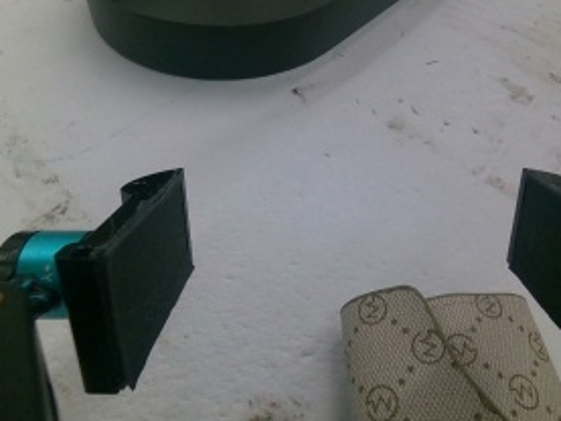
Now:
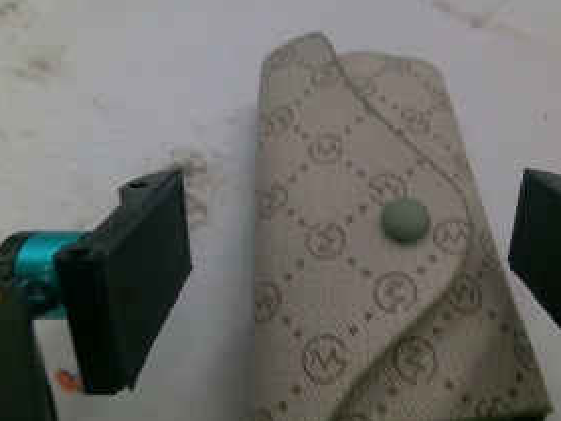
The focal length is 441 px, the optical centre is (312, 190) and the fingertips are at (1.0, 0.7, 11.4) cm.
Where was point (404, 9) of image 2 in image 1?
[459, 189]
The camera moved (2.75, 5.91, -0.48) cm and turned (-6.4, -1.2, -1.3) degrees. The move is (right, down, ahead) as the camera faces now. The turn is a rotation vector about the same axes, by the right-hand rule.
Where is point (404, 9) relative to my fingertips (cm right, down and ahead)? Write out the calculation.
Same point in image 1: (459, 189)
Lens distortion: small
Corrected for the turn = (459, 189) rotated by (6.4, 1.2, 1.3) degrees = (471, 143)
Disparity in y = 143 - 9 = 134 px
Pixels from centre = 143 - 190 = -47 px
Depth = (focal length * move down - pixels from centre * move ahead) / disparity = (441 * 5.91 - (-47) * (-0.48)) / 134 = (2606.31 - 22.56) / 134 = 2583.75 / 134 = 19.3 cm
Right of the camera = (x - centre x) * depth / focal length = (404 - 312) * 19.3 / 441 = 4.0 cm
Down from the camera = (y - centre y) * depth / focal length = (9 - 190) * 19.3 / 441 = -7.9 cm
From the fingertips = (right, down, depth) - fingertips = (4.0, -7.9, 19.3) - (1.0, 0.7, 11.4) = (3.0, -8.6, 7.9) cm
Between the fingers? no
